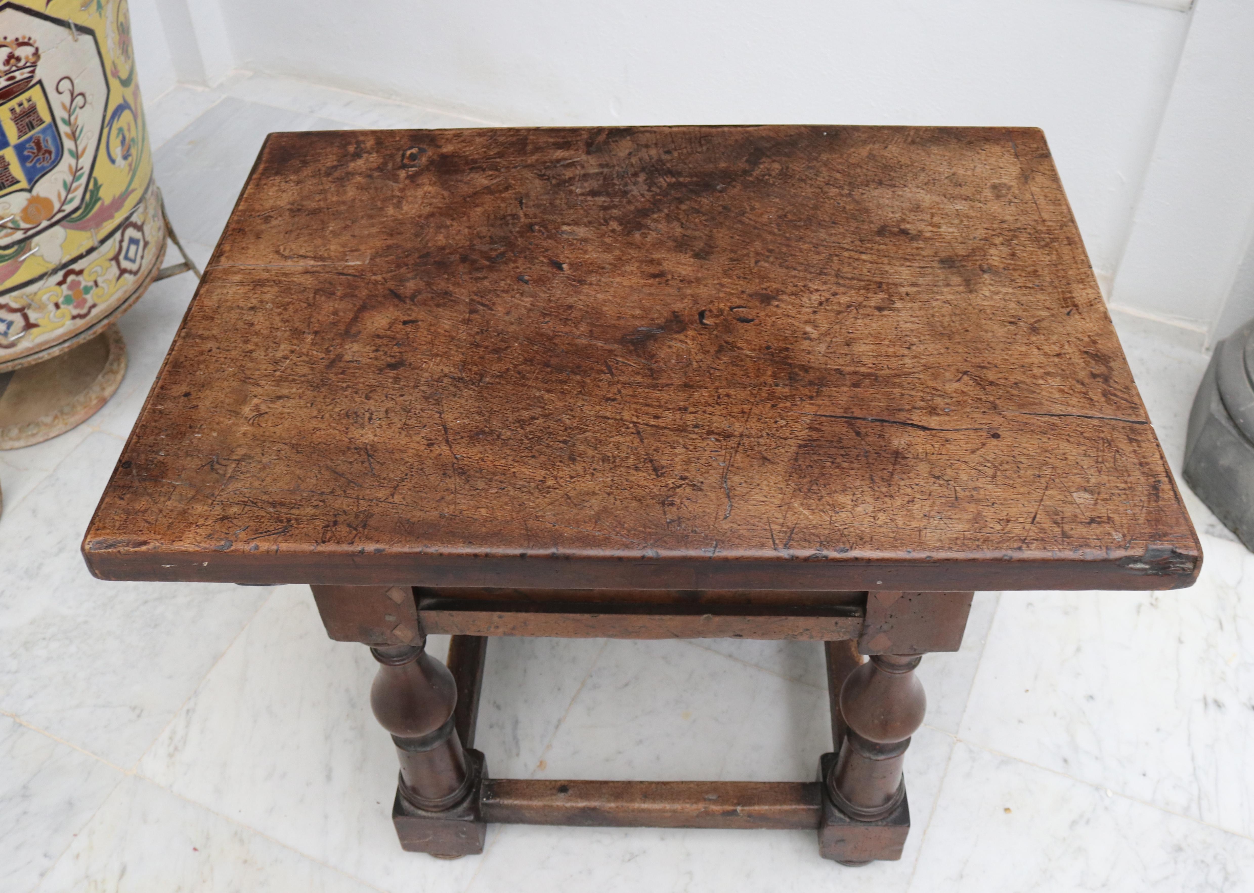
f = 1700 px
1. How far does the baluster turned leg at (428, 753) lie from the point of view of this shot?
149.8 centimetres
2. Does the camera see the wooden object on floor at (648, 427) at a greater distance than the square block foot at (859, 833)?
no
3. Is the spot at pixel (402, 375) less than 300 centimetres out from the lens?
yes
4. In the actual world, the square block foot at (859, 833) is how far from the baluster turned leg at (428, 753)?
39.6 centimetres
